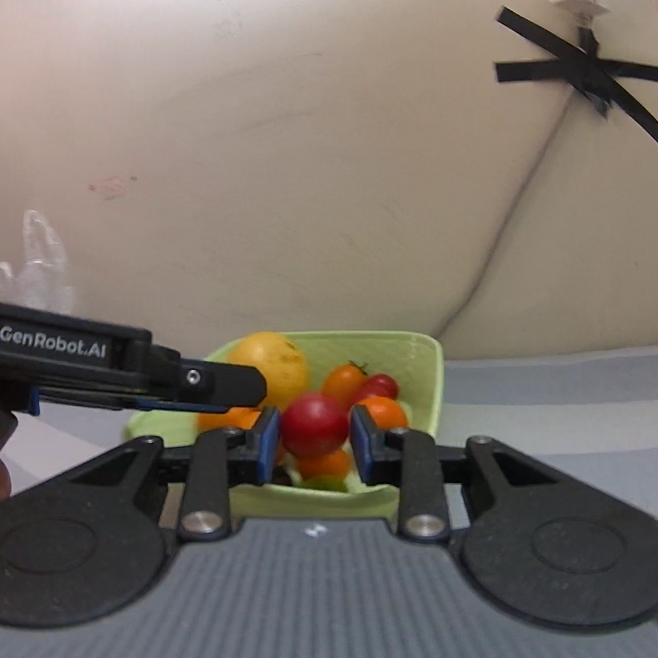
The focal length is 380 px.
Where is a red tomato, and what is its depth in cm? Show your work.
Position in the image: (314, 425)
Opposite edges: (310, 393), (318, 455)
Size in pixels = √((318 - 310)² + (455 - 393)²) = 63 px
Physical size ≈ 2.4 cm
Depth = focal length × physical size / size in pixels = 380 × 2.4 / 63 = 14.5 cm
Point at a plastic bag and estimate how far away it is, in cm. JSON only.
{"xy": [41, 286], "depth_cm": 43.4}
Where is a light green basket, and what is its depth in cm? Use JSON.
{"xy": [410, 357], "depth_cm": 27.1}
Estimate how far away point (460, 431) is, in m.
0.237
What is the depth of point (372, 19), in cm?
23.7
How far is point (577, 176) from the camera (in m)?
0.240
